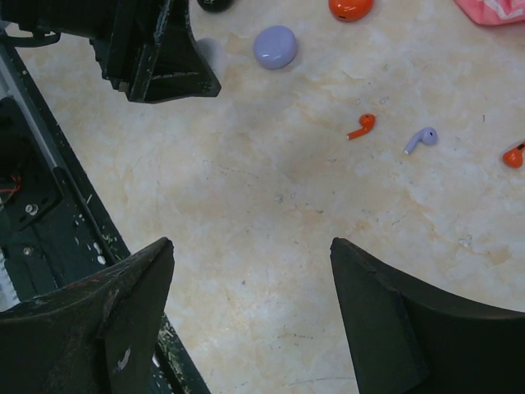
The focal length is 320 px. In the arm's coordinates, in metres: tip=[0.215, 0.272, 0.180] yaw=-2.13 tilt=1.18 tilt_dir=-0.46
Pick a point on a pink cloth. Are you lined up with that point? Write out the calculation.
Pink cloth: pixel (493, 12)
Going straight down, the gripper lands at: (297, 271)
Offset right in the image ≈ 0.194 m
Offset up in the image ≈ 0.229 m
Image right, in the arm's axes = (cos(yaw), sin(yaw)) = (cos(-2.13), sin(-2.13)) = (-0.531, -0.848)
Image up, in the arm's axes = (-sin(yaw), cos(yaw)) = (0.848, -0.531)
Move = offset right × image right + offset up × image up = 0.194 × (-0.531, -0.848) + 0.229 × (0.848, -0.531) = (0.091, -0.286) m
Goal = tip + move = (0.215, 0.272) + (0.091, -0.286) = (0.306, -0.014) m
Distance to move = √(0.091² + (-0.286)²) = 0.300 m
Lined up (within 0.02 m)? 0.300 ≥ 0.02, so no
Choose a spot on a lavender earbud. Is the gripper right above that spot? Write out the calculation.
Lavender earbud: pixel (427, 135)
Going straight down, the gripper lands at: (297, 271)
Offset right in the image ≈ 0.127 m
Offset up in the image ≈ 0.118 m
Image right, in the arm's axes = (cos(yaw), sin(yaw)) = (cos(-2.13), sin(-2.13)) = (-0.531, -0.848)
Image up, in the arm's axes = (-sin(yaw), cos(yaw)) = (0.848, -0.531)
Move = offset right × image right + offset up × image up = 0.127 × (-0.531, -0.848) + 0.118 × (0.848, -0.531) = (0.033, -0.170) m
Goal = tip + move = (0.215, 0.272) + (0.033, -0.170) = (0.248, 0.102) m
Distance to move = √(0.033² + (-0.170)²) = 0.173 m
Lined up (within 0.02 m)? 0.173 ≥ 0.02, so no
